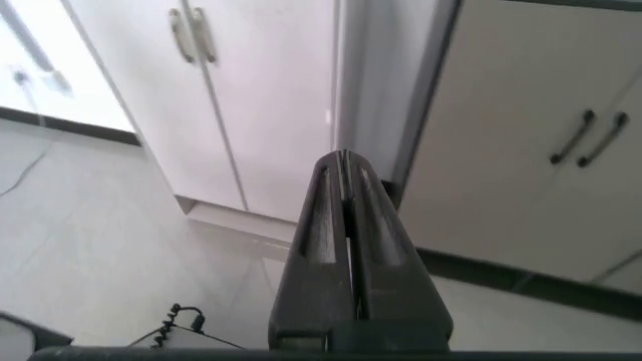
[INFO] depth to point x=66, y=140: 132.9 cm
